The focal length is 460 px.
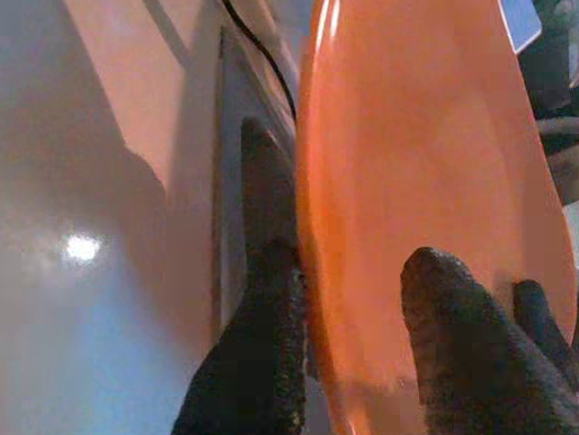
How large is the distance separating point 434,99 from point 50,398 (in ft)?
0.528

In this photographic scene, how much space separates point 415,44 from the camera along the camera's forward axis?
6.66 inches

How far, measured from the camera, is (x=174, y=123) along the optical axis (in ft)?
0.687

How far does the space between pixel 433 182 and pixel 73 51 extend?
0.438ft

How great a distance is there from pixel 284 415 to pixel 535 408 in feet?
0.107

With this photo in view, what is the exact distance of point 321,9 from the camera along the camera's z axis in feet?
0.334

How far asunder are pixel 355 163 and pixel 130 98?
9.7 cm

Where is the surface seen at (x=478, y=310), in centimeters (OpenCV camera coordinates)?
(3.1, 1.5, 7.3)

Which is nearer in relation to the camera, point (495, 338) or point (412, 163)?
point (495, 338)

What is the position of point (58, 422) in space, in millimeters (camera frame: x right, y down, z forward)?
(-45, 40, 90)

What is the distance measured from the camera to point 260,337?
70 mm

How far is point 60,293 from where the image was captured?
0.105 m

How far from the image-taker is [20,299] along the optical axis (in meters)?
0.096

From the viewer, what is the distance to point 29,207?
0.108m

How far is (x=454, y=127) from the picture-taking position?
0.643ft

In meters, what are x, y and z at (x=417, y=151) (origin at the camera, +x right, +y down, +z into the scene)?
(0.047, -0.024, 0.166)

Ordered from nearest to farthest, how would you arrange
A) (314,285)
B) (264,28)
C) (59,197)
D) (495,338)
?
(495,338) < (314,285) < (59,197) < (264,28)

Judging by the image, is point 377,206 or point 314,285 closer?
point 314,285

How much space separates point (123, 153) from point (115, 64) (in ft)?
0.138

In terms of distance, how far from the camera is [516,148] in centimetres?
23.2

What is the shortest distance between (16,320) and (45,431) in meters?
0.022

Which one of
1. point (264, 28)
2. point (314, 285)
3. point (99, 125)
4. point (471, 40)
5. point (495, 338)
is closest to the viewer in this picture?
point (495, 338)
